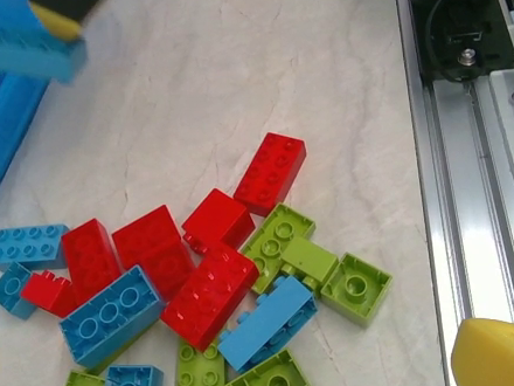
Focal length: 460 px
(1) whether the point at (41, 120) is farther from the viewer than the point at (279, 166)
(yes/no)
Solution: Yes
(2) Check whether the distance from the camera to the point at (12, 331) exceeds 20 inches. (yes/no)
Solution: No
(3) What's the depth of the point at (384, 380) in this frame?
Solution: 11.0 inches
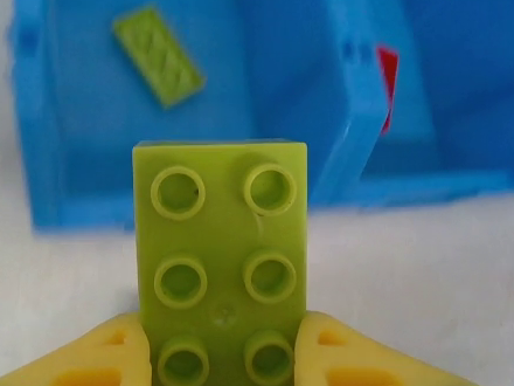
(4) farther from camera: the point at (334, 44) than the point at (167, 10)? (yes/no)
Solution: No
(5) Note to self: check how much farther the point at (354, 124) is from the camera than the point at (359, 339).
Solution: 5.2 inches
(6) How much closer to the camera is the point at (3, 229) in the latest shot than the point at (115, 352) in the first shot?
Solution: 2.5 inches
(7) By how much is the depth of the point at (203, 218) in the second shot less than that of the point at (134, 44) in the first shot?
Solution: 16.4 inches
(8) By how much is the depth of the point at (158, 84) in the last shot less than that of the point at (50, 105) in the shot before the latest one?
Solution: 7.6 inches
